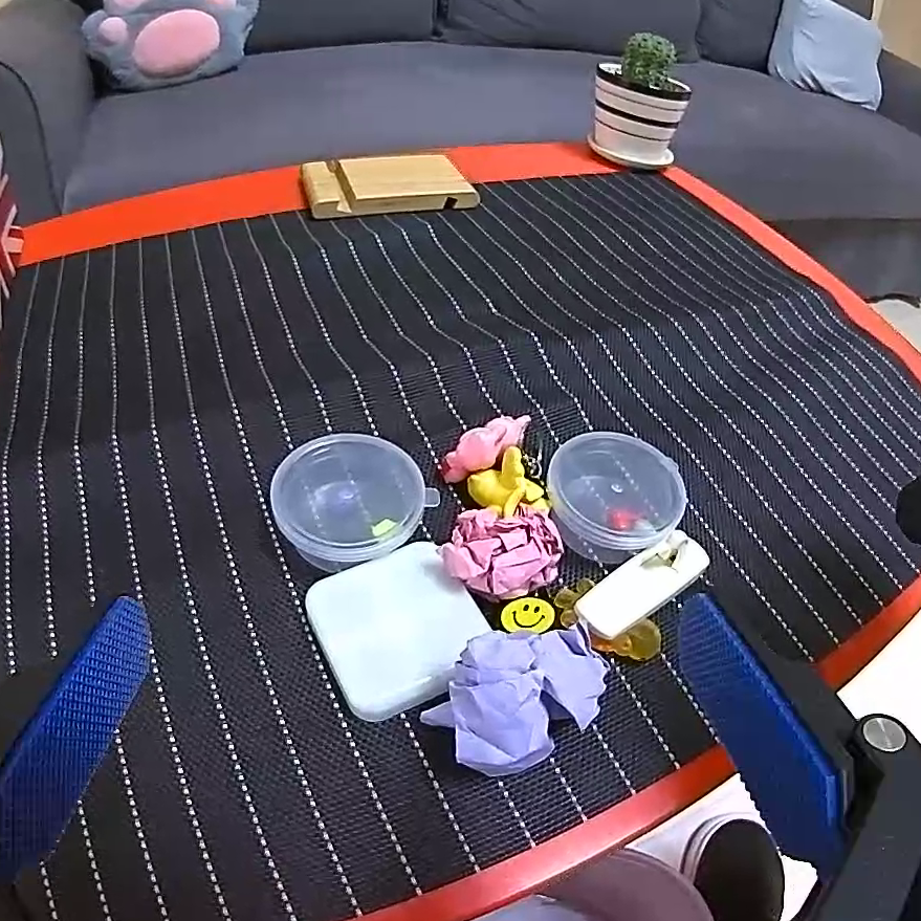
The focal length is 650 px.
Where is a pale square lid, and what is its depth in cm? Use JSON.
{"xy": [398, 641], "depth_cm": 21.7}
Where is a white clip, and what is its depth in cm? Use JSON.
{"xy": [641, 584], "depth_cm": 23.2}
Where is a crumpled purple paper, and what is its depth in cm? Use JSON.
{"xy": [516, 699], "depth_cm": 17.0}
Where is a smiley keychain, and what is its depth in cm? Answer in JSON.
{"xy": [526, 615], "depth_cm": 22.7}
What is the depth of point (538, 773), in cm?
19.5
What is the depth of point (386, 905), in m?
0.16
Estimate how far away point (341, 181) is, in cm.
48.8
